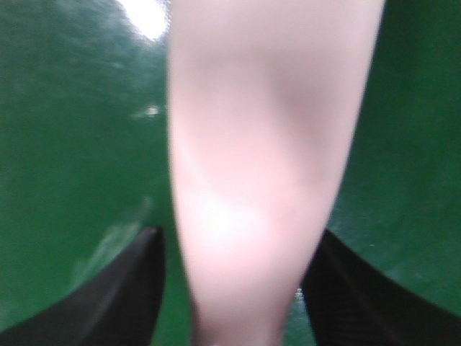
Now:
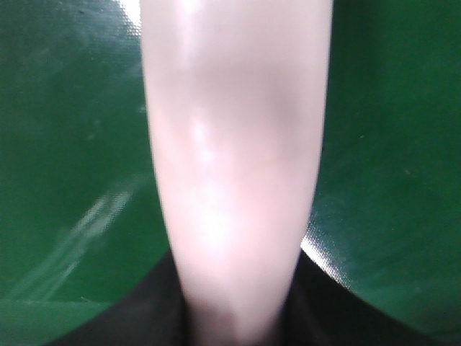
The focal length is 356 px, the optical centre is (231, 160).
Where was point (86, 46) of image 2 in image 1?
[99, 162]
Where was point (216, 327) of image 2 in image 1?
out of view
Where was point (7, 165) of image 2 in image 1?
[26, 264]
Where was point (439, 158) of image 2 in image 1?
[450, 258]
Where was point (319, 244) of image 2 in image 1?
hidden
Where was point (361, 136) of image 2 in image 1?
[371, 239]
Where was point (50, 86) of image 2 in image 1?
[66, 196]
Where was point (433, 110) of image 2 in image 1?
[442, 216]
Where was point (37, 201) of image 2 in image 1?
[55, 295]
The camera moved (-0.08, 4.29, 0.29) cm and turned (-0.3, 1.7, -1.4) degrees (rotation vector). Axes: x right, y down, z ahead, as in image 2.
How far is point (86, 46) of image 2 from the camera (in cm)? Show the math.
In image 1: (99, 162)
Lens distortion: small
With the camera's turn undone = (99, 162) rotated by (0.3, -1.7, 1.4) degrees = (87, 157)
Parallax in y = 157 - 46 = 111 px
Pixels from centre = 157 - 160 = -3 px
Depth = (focal length * move down - pixels from centre * move ahead) / parallax = (356 * 4.29 - (-3) * 0.29) / 111 = (1527.24 - (-0.87)) / 111 = 1528.11 / 111 = 13.8 cm
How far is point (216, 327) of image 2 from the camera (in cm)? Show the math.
In image 1: out of view, so can't triangulate
Depth ~ 8.5 cm
